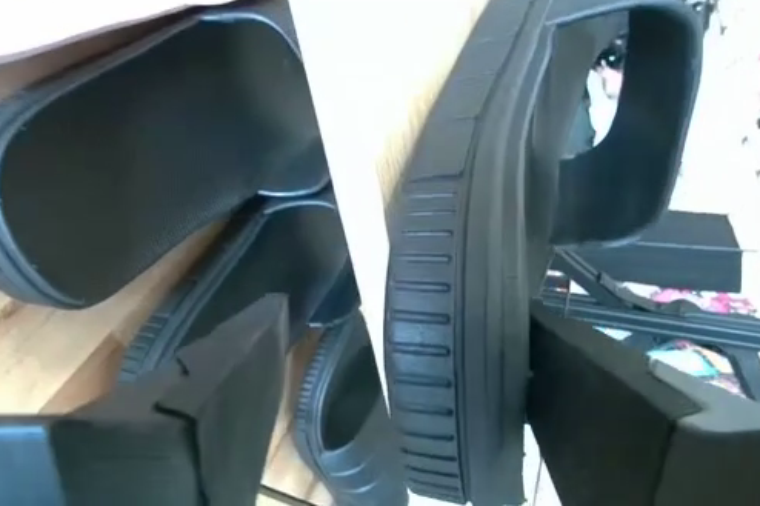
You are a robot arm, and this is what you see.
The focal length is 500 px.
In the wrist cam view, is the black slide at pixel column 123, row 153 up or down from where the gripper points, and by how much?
1.9 cm up
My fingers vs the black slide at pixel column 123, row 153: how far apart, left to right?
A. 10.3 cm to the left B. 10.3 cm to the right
A.
